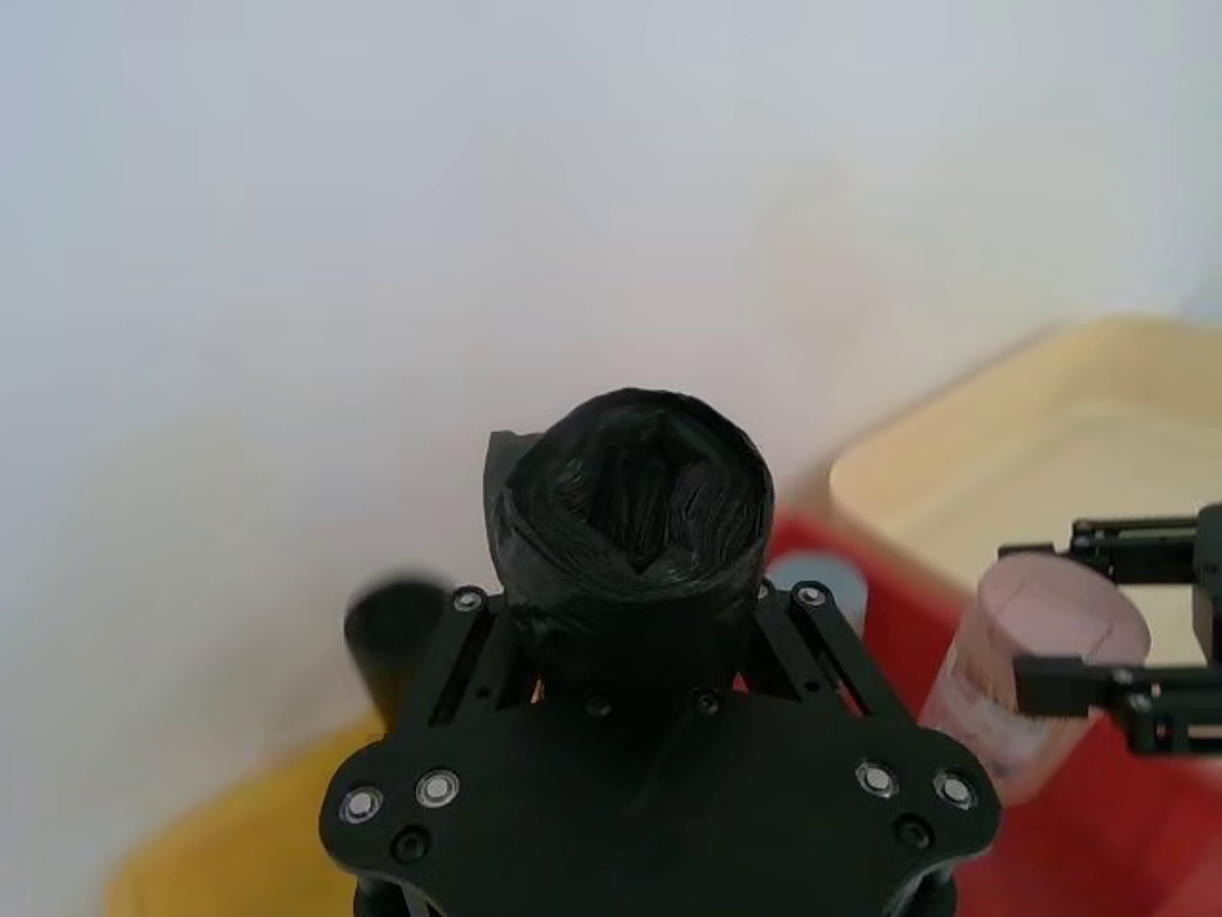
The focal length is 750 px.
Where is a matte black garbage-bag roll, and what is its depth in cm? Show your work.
Pixel: (631, 507)
Opposite edges: (629, 388), (629, 686)
Span in the image = 686 − 388 = 298 px
Physical span ≈ 5.2 cm
Distance from the camera = focal length × physical span / span in the image = 750 × 5.2 / 298 = 13.1 cm
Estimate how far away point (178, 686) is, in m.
0.273
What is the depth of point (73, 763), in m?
0.261
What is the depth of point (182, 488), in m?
0.247
